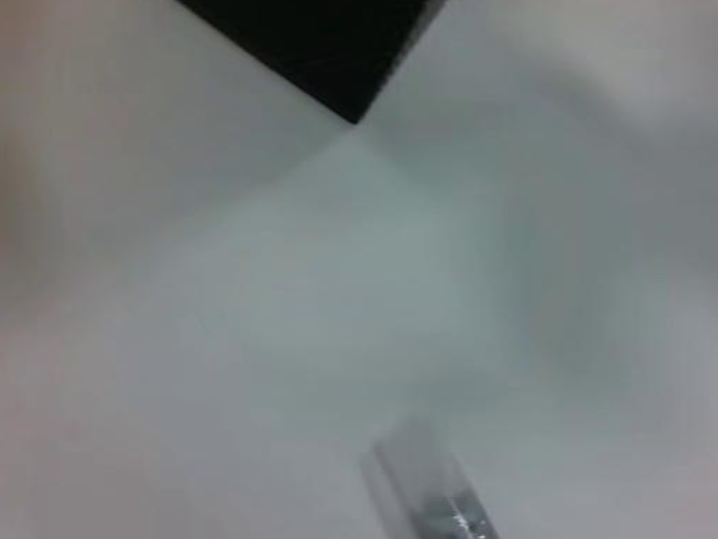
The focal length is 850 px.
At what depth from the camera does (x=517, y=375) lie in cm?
22.1

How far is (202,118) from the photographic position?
0.221 m

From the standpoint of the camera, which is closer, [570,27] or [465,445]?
[465,445]

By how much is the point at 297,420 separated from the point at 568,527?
0.072 metres

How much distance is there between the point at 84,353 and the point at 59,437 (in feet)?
0.064

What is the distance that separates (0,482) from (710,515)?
173mm

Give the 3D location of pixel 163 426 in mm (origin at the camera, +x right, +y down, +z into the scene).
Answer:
(-45, 36, 199)

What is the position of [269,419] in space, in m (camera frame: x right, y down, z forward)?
(-0.021, 0.036, 0.205)

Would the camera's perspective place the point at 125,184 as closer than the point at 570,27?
Yes

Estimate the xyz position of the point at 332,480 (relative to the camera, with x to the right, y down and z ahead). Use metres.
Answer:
(-0.006, 0.050, 0.204)

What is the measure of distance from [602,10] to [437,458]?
144mm

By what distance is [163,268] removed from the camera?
20.9cm

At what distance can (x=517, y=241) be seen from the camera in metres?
0.232

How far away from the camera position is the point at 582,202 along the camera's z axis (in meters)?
0.239

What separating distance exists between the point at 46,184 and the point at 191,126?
3.8 centimetres

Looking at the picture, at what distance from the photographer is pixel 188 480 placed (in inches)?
7.77

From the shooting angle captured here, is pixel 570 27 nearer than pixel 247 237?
No

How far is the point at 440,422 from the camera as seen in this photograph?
0.701 ft

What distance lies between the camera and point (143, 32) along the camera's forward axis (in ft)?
0.733

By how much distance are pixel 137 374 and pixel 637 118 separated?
0.518 ft

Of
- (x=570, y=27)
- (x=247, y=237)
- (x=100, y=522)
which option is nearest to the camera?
(x=100, y=522)

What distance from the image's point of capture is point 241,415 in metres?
0.204

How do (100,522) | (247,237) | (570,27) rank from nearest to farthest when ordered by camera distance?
(100,522)
(247,237)
(570,27)
